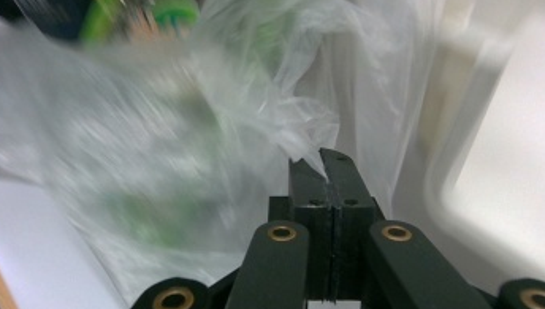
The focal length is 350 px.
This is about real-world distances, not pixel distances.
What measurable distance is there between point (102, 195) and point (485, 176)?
184 millimetres

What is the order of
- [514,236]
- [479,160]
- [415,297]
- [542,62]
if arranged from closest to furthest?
1. [415,297]
2. [514,236]
3. [479,160]
4. [542,62]

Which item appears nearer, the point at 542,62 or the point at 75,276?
the point at 75,276

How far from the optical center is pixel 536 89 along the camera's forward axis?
0.603ft

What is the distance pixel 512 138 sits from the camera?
16.7 centimetres

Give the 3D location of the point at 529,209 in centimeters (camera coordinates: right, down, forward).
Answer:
(11.3, 2.4, 14.5)

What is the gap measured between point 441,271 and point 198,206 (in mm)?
125

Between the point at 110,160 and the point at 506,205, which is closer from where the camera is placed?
the point at 506,205

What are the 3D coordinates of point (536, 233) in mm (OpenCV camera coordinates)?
(110, 33, 138)

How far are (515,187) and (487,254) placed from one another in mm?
39

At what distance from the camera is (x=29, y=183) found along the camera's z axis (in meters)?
0.189

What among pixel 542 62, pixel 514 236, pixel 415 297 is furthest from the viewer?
pixel 542 62

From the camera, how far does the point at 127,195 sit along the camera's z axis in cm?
17.0

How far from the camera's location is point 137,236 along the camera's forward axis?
0.165 meters

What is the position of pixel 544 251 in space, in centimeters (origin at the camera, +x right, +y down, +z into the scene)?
(11.0, 3.9, 13.3)

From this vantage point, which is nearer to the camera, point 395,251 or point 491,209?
point 395,251

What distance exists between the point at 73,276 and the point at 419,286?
6.05 inches

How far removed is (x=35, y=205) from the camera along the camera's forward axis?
0.180 m

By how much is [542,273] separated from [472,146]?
6.3cm

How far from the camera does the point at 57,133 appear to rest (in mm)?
188

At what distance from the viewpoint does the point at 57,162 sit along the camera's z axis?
0.601 feet

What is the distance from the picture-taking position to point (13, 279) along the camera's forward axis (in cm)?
15.9
